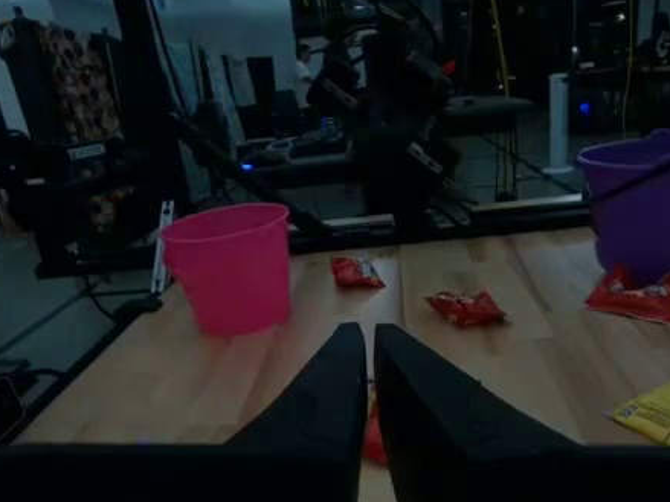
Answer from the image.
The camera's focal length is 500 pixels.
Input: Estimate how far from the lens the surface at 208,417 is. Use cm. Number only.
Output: 40.1
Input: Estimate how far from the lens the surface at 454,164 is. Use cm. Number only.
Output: 61.3
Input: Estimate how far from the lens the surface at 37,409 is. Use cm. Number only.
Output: 44.6
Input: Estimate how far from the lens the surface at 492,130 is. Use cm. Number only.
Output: 121.7
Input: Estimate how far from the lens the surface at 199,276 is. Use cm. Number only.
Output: 50.5
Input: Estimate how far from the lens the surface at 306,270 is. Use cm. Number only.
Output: 70.5
